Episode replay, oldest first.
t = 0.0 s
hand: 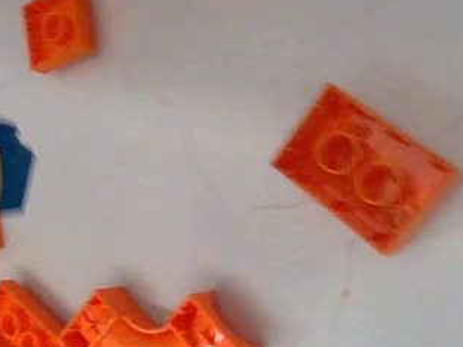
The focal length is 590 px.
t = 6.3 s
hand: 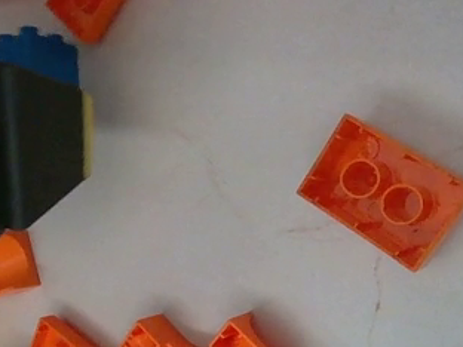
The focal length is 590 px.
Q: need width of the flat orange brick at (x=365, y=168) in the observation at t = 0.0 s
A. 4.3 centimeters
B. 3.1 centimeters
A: B
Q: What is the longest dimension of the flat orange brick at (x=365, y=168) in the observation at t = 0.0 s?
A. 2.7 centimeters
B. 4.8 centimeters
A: B
